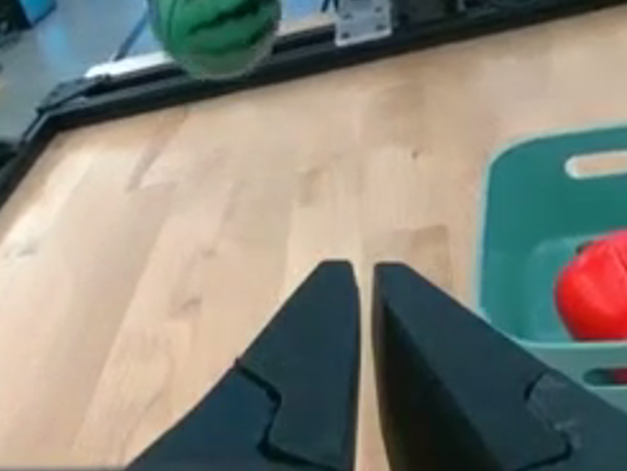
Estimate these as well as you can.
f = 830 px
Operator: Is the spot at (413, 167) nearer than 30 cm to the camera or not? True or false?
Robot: false
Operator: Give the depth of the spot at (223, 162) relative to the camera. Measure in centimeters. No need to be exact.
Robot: approximately 62 cm
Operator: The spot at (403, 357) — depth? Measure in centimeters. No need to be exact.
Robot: approximately 9 cm
